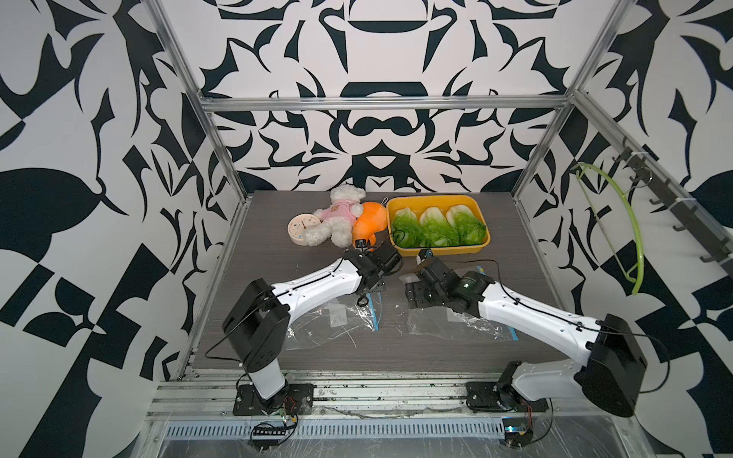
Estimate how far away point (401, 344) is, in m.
0.85
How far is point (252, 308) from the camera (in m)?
0.50
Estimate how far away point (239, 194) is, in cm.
123.3
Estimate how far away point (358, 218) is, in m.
1.06
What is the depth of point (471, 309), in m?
0.57
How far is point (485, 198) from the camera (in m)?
1.25
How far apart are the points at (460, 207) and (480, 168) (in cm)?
22.2
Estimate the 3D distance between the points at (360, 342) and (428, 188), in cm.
71.5
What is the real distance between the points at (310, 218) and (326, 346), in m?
0.48
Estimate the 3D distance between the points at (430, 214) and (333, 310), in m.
0.48
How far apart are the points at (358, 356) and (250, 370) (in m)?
0.43
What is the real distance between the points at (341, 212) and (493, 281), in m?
0.61
